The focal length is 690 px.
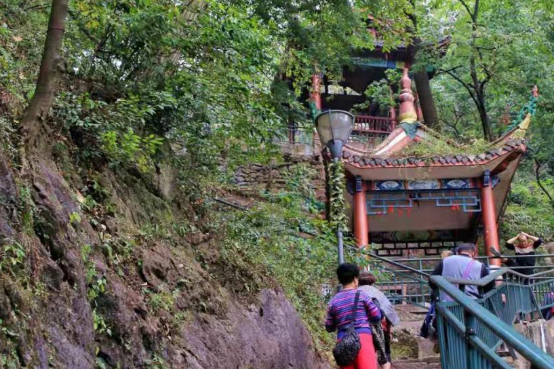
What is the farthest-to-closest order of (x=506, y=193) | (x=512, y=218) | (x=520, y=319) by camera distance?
(x=512, y=218) → (x=506, y=193) → (x=520, y=319)

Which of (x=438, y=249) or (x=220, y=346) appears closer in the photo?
(x=220, y=346)

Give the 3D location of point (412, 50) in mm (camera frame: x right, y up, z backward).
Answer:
(4304, 4250, -21693)

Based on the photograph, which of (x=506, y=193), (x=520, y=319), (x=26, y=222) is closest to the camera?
(x=26, y=222)

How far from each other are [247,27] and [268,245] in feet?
10.5

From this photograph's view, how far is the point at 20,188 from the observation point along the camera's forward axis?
4.73 m

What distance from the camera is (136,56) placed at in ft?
26.8

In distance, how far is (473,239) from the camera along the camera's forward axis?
19.1 metres

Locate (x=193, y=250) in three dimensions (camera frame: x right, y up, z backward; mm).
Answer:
(-915, -728, -7728)

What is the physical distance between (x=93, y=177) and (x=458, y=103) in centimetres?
2242

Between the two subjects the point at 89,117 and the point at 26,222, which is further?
the point at 89,117

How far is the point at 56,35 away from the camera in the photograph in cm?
501

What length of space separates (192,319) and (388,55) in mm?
17234

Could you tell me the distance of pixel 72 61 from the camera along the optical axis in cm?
790

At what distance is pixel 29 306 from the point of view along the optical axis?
4.14 metres

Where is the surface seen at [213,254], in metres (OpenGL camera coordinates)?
(-0.72, -0.79, -7.97)

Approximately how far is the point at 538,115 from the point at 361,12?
27.9 feet

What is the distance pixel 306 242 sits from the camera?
35.8 ft

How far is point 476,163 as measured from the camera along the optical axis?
52.9 feet

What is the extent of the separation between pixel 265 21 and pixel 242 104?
379 cm

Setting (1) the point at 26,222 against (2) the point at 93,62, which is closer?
(1) the point at 26,222

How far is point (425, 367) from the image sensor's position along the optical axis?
8332 millimetres

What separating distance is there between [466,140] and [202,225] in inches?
705
